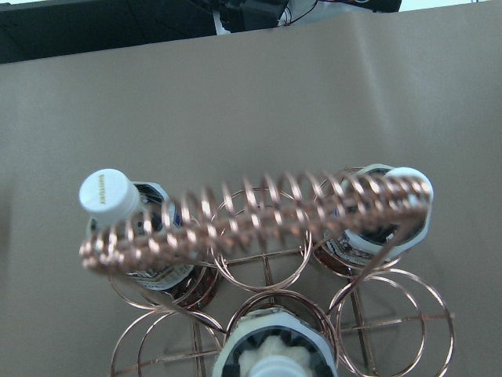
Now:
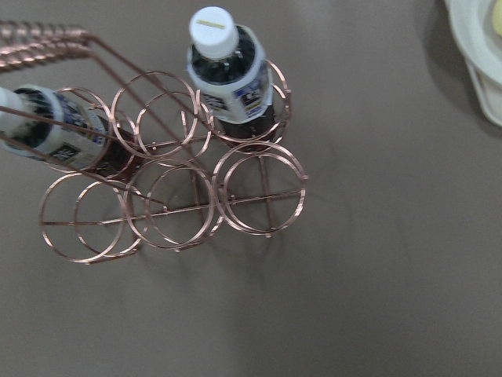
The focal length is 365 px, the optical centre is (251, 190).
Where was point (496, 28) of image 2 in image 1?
out of view
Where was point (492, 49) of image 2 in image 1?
out of view
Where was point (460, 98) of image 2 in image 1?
out of view
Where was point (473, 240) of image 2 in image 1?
out of view
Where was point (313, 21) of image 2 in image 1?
[416, 135]
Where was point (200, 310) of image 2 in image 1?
out of view
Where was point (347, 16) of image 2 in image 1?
[452, 133]
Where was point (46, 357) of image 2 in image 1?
out of view
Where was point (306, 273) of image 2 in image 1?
out of view
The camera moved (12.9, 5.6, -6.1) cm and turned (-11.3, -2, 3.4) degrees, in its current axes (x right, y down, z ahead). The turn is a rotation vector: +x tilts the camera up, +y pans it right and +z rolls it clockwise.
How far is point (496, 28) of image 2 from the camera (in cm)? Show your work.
Same point in image 1: out of view, so can't triangulate
Depth ~ 42.6 cm
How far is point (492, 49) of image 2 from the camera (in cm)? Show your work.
Same point in image 1: out of view, so can't triangulate
Depth ~ 42.4 cm
